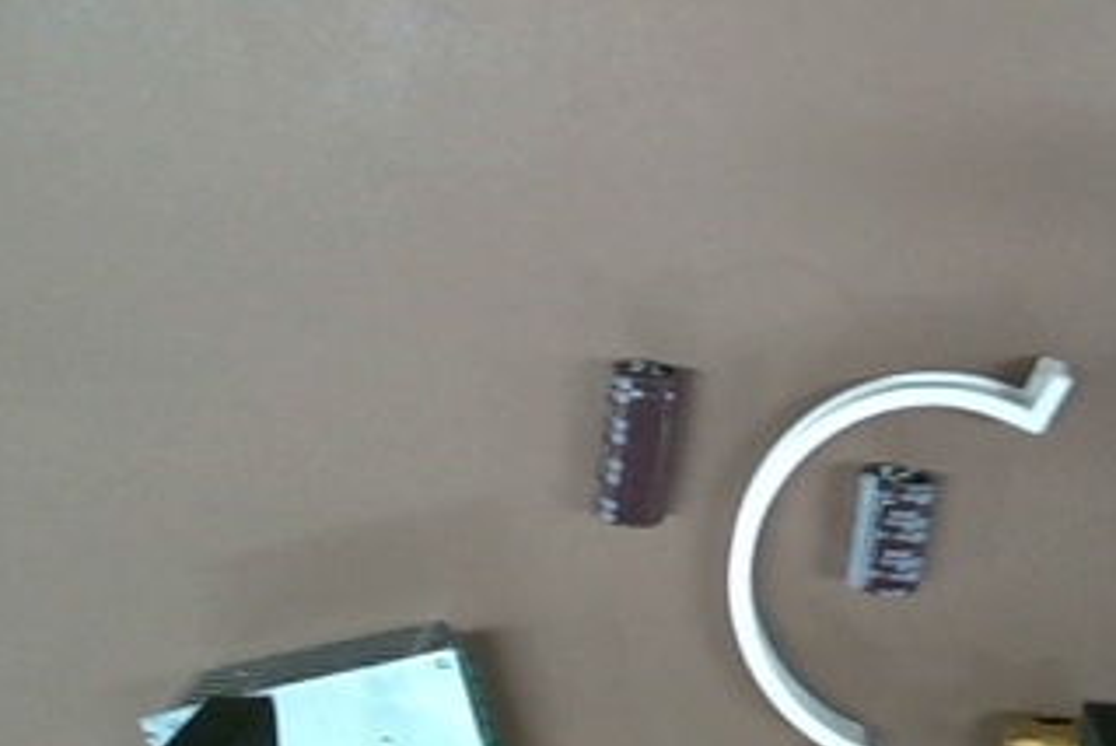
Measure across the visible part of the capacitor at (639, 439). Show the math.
Physical span ≈ 6.3 cm
Endpoints: (627, 522), (651, 362)
Span in the image = √((651 - 627)² + (522 - 362)²) = 162 px
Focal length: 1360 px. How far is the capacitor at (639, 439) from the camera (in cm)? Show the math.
Distance from the camera = focal length × physical span / span in the image = 1360 × 6.3 / 162 = 52.9 cm
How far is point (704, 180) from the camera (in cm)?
54.5
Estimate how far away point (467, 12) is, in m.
0.536
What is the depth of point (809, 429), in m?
0.533
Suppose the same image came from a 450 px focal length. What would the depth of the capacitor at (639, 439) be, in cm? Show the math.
Distance from the camera = focal length × physical span / span in the image = 450 × 6.3 / 162 = 17.5 cm
